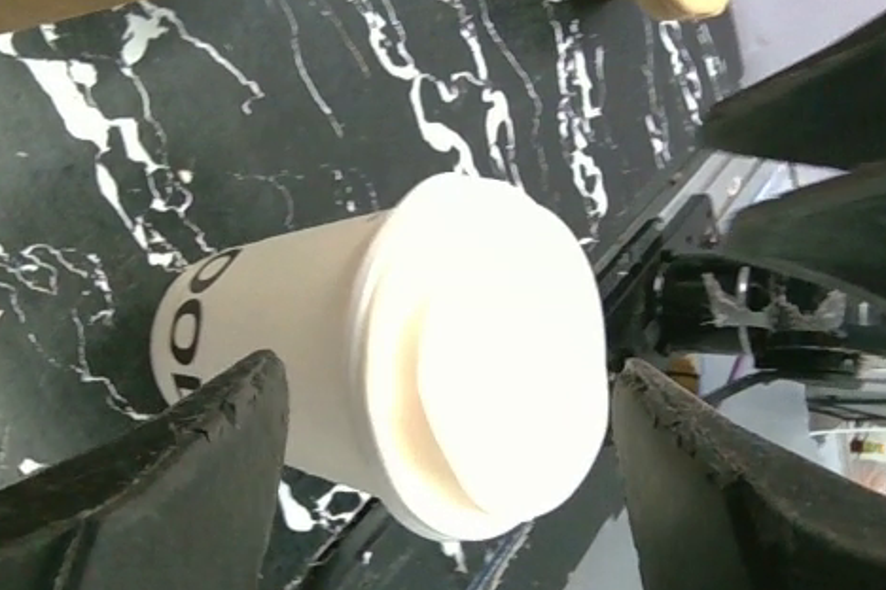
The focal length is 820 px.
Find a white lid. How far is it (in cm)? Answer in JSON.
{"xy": [483, 381], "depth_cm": 18.7}
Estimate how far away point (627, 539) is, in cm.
49.4
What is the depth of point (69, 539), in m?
0.066
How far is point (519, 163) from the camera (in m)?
0.413
